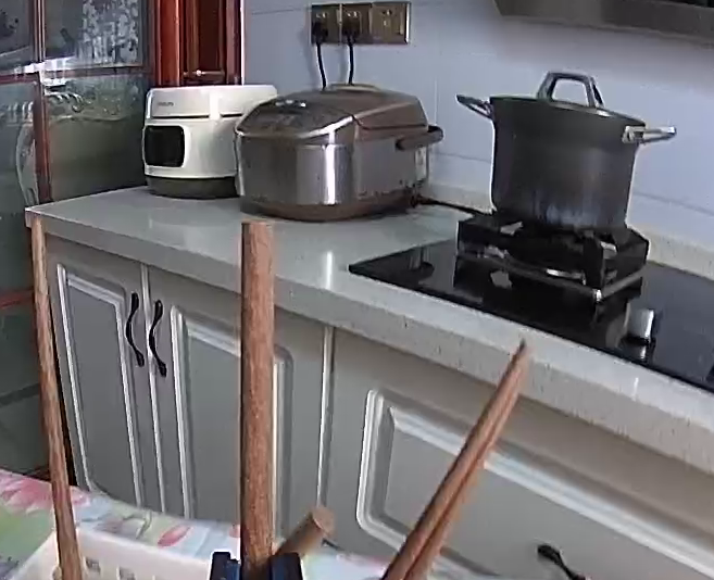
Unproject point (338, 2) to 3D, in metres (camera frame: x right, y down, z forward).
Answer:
(-0.021, -0.634, 1.380)

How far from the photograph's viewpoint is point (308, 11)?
1.43 meters

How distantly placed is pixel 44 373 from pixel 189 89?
107.6 cm

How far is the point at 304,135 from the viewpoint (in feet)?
3.37

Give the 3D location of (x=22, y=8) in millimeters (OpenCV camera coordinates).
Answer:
(-698, -660, 1263)

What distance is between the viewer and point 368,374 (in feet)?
2.52

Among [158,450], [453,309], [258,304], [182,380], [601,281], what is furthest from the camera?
[158,450]

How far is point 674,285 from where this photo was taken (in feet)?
2.87

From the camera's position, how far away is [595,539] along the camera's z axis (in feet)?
2.00

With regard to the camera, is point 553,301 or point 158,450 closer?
point 553,301

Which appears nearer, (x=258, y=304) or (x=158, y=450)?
(x=258, y=304)

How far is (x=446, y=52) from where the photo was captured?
4.104 feet

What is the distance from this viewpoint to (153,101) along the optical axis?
124.8 centimetres

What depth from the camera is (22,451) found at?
1.50m

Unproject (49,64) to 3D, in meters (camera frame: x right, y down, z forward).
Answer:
(-0.667, -0.541, 1.355)

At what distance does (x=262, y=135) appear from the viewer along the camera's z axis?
3.505ft

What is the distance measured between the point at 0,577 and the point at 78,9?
53.80 inches

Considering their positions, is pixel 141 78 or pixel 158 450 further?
pixel 141 78

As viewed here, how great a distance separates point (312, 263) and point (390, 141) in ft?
1.13

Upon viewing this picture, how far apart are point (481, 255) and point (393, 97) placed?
0.40 meters

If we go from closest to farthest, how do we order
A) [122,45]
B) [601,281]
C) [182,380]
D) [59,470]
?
[59,470], [601,281], [182,380], [122,45]

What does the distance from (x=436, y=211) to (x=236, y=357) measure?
19.05 inches

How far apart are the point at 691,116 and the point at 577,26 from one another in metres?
0.25
